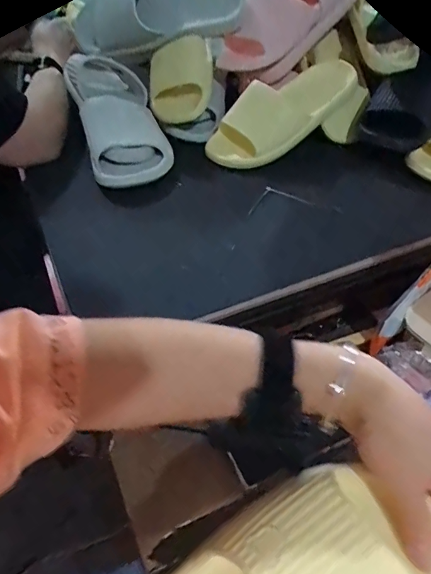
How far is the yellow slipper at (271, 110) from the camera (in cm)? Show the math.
Opposite edges: (216, 163), (338, 58)
Physical size across the line of sight ≈ 23.8 cm
Apparent size = √((338 − 216)² + (163 − 58)²) = 161 px
Focal length ≈ 430 px
Depth = focal length × physical size ÷ apparent size = 430 × 23.8 ÷ 161 = 63.6 cm
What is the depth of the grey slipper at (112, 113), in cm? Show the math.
Opposite edges: (96, 55), (135, 186)
Physical size across the line of sight ≈ 20.5 cm
Apparent size = √((135 − 96)² + (186 − 55)²) = 137 px
Depth = focal length × physical size ÷ apparent size = 430 × 20.5 ÷ 137 = 64.3 cm
